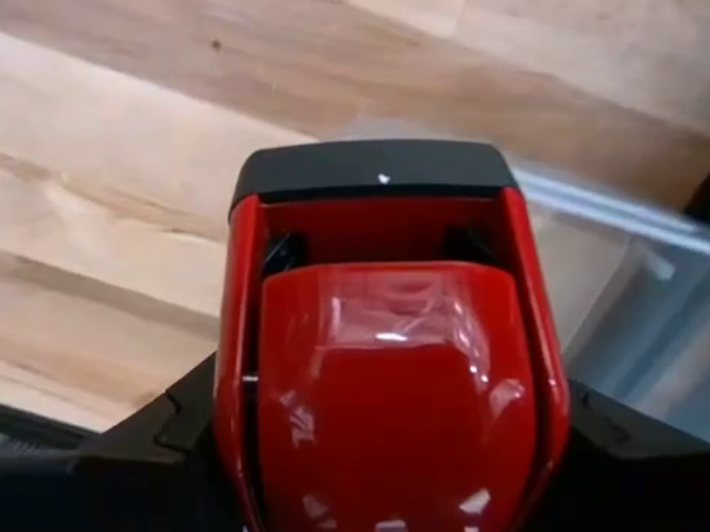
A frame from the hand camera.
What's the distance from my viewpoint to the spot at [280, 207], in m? about 0.073 meters
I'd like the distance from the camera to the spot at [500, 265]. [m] about 0.073 meters
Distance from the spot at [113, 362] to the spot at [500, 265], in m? about 0.232 meters
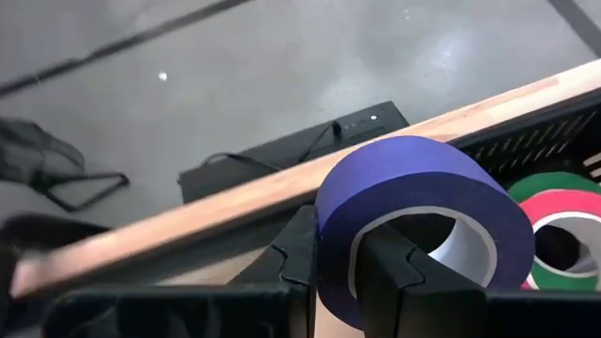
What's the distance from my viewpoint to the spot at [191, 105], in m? about 1.327 meters
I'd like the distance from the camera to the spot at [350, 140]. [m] about 0.604 meters
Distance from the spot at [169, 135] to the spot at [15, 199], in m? about 0.705 meters
